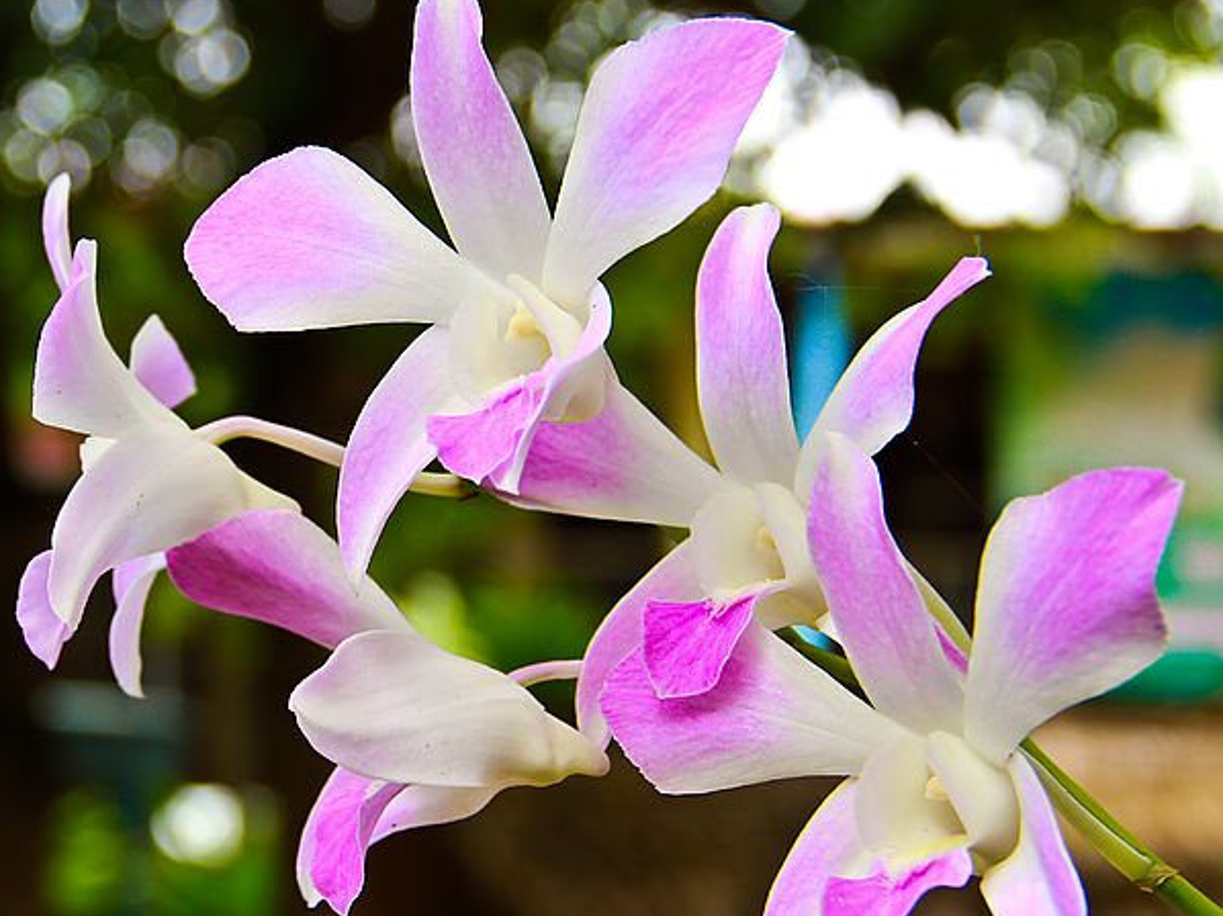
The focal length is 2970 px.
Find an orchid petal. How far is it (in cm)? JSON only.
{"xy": [434, 718], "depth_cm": 28.4}
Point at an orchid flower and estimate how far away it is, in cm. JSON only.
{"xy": [497, 268], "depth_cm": 28.5}
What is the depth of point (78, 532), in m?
0.283
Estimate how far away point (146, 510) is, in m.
0.288
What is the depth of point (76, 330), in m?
0.281
